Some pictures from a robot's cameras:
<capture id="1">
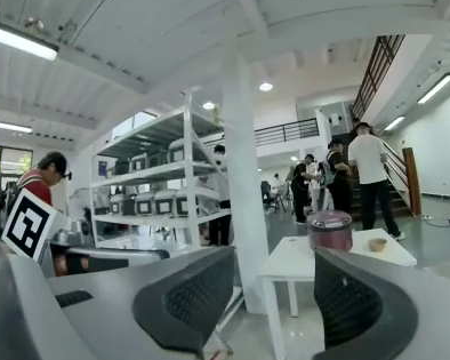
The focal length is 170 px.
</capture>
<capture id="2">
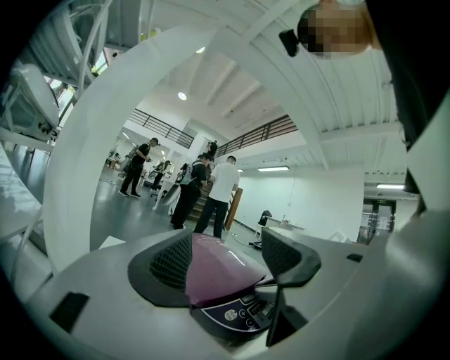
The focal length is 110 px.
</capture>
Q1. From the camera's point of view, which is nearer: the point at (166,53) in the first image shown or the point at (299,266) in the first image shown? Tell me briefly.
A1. That would be the point at (299,266) in the first image shown.

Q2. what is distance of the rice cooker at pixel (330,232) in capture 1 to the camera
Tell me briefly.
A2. I'd say 0.73 meters.

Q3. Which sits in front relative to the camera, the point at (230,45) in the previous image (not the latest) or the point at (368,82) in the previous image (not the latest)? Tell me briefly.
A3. The point at (230,45) in the previous image (not the latest) is closest.

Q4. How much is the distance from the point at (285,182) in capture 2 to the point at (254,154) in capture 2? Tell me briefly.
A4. Somewhere around 1.42 meters.

